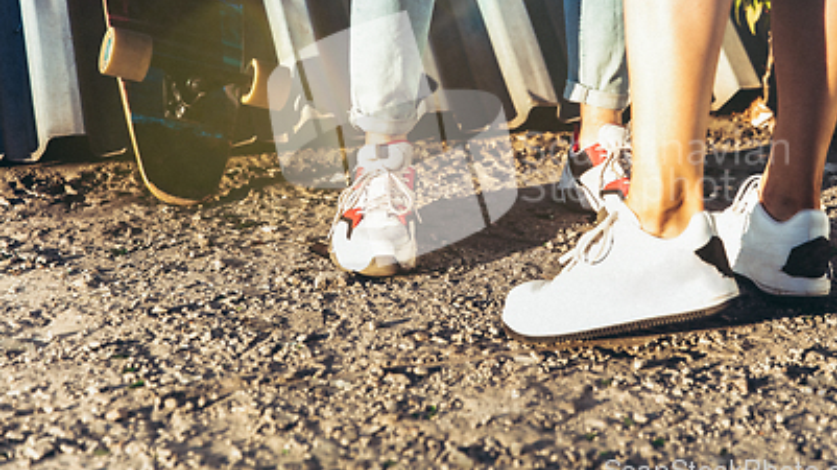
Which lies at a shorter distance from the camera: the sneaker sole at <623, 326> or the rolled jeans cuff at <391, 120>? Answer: The sneaker sole is the nearer one.
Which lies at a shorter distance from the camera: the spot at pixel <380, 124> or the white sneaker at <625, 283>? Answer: The white sneaker at <625, 283> is the nearer one.
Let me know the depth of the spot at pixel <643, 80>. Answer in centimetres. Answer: Its depth is about 92.9 centimetres.
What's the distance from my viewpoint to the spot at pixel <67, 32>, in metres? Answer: I'd estimate 1.554 metres.
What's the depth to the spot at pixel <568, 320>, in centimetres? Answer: That's 95.0 centimetres.
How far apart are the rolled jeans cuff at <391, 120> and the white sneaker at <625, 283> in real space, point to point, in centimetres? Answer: 45.1 centimetres or so.
